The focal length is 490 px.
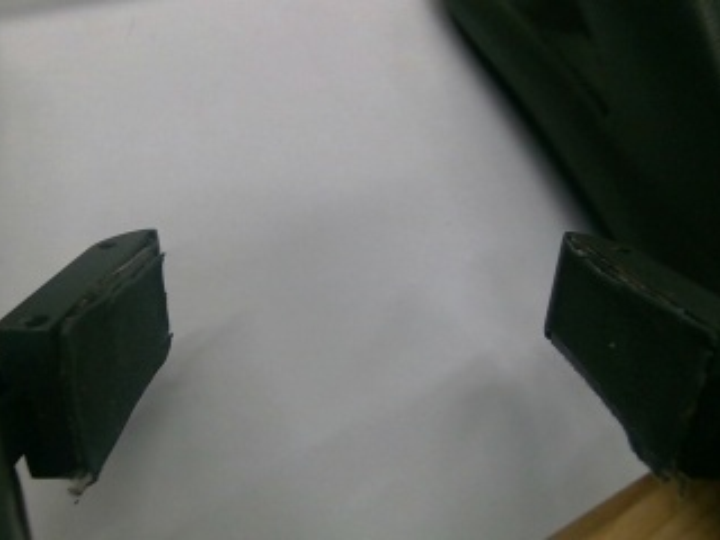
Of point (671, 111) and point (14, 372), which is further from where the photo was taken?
point (671, 111)

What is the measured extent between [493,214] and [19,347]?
0.124 metres

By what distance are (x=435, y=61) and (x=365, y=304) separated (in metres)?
0.114

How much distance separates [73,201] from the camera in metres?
0.133

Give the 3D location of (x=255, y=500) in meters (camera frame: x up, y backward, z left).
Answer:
(-0.046, -0.097, 0.021)

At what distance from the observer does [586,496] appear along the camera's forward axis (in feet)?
0.346

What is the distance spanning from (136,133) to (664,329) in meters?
0.149

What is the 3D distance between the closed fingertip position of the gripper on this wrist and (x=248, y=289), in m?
0.032

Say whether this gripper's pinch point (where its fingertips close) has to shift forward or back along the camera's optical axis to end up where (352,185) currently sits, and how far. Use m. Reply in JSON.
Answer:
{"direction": "forward", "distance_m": 0.040}

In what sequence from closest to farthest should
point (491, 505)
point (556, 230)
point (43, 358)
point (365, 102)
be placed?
1. point (43, 358)
2. point (491, 505)
3. point (556, 230)
4. point (365, 102)

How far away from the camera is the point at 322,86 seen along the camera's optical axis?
0.174 m

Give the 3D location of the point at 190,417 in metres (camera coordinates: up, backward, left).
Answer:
(-0.032, -0.104, 0.037)

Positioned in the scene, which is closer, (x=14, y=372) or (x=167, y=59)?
(x=14, y=372)

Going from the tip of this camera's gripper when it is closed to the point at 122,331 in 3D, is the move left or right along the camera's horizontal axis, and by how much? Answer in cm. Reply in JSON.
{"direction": "left", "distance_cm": 3.6}

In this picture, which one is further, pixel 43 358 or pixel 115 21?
pixel 115 21

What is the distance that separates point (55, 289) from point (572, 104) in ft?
0.473

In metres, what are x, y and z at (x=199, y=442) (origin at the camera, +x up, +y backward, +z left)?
(-0.037, -0.101, 0.034)

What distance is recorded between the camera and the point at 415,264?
0.440 ft

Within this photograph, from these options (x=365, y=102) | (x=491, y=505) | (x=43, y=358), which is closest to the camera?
(x=43, y=358)

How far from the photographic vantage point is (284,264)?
129 millimetres

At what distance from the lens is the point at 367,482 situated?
0.101m

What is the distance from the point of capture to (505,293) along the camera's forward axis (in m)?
0.132

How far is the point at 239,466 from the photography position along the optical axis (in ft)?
0.326

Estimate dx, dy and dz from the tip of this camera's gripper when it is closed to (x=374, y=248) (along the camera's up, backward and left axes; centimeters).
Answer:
(0.1, -2.8, -0.7)

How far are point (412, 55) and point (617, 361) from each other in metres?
0.148

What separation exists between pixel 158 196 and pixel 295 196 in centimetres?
4.0

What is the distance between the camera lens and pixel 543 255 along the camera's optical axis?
0.462ft
